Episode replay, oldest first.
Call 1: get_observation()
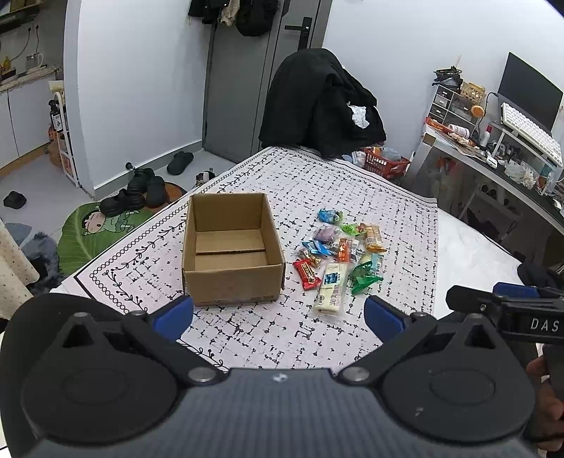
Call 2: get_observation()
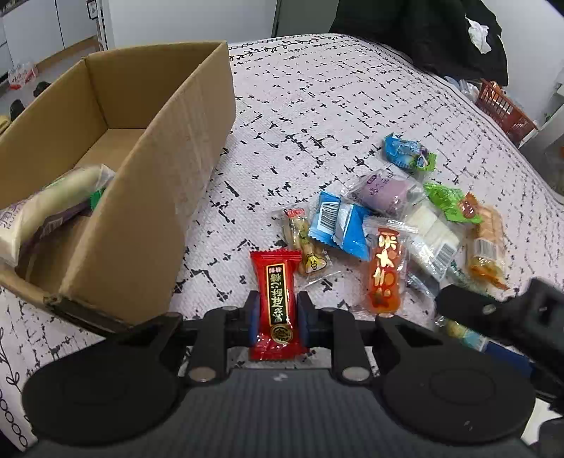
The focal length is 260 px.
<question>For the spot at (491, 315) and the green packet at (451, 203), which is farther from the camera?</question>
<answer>The green packet at (451, 203)</answer>
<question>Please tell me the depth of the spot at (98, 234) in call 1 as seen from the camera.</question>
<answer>104.6 cm</answer>
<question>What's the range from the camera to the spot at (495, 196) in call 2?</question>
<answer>24.6 cm</answer>
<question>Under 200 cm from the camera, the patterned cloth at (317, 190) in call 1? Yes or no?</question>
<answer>Yes</answer>
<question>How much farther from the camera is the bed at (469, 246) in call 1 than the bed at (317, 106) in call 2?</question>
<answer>38.7 cm</answer>
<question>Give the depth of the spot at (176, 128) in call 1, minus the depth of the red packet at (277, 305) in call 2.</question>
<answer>140.3 cm</answer>
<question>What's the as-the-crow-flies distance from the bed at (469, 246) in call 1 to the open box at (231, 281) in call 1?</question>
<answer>72.1 cm</answer>
